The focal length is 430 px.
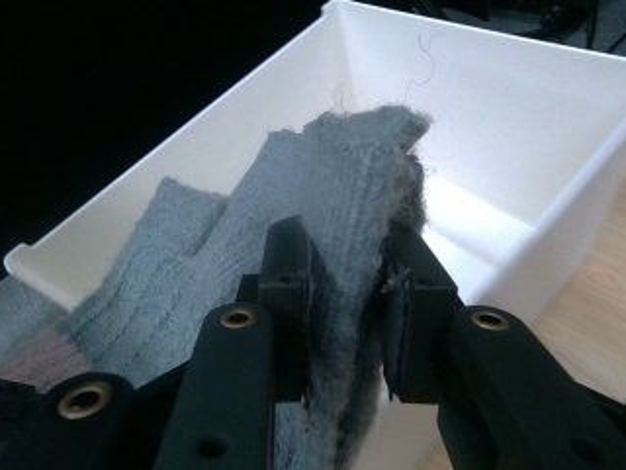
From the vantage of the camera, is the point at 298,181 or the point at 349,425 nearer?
the point at 349,425

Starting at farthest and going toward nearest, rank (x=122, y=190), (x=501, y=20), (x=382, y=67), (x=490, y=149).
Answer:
(x=501, y=20)
(x=382, y=67)
(x=490, y=149)
(x=122, y=190)

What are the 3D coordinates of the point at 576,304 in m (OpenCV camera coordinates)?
(0.174, 0.046, 0.286)

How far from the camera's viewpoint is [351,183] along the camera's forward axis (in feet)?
0.303

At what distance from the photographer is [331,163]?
9.9cm

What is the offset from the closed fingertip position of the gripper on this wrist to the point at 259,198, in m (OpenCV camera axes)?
(-0.020, -0.019, 0.010)

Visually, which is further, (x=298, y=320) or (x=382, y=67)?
(x=382, y=67)

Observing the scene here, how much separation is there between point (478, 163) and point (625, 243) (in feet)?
0.368

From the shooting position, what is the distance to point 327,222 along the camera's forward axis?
9.5cm

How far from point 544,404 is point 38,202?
54.5cm

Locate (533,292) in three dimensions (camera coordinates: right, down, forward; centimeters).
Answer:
(11.6, 3.1, 22.9)

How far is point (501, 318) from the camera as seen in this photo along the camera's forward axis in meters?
0.074

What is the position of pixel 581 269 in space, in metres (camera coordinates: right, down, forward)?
(0.185, 0.024, 0.298)

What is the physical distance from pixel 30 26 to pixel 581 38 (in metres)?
1.503

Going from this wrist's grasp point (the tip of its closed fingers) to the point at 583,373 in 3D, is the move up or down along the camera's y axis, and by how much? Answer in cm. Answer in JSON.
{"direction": "down", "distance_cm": 7.5}

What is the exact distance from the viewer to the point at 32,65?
1.368ft

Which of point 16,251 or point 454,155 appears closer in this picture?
point 16,251

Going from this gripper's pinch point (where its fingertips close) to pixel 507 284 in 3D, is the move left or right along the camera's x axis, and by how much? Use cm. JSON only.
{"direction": "right", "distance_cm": 7.4}

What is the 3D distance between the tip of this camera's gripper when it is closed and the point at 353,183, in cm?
2.9

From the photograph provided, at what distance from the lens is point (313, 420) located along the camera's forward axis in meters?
0.088

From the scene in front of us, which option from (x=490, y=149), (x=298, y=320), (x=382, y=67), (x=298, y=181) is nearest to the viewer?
(x=298, y=320)

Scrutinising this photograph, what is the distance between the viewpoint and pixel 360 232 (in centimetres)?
8.9

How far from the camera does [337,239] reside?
0.092m

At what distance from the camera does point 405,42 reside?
292 mm

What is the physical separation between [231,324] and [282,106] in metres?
0.278

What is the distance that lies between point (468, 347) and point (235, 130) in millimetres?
267

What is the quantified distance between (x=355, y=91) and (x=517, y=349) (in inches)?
13.03
